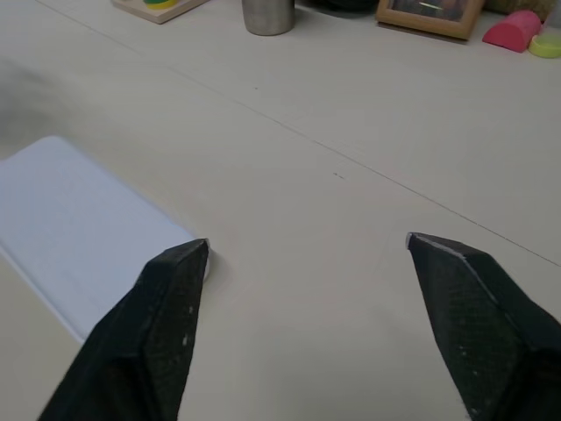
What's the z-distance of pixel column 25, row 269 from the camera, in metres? Roughly 0.245 metres.
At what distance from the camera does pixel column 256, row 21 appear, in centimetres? The depth is 45.9 centimetres.
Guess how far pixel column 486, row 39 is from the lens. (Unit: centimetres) 43.6 centimetres or so.
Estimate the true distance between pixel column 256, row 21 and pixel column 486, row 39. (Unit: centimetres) The distance is about 29.9 centimetres.
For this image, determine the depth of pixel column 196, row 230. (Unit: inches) 10.1 inches or so.
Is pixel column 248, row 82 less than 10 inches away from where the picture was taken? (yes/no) no
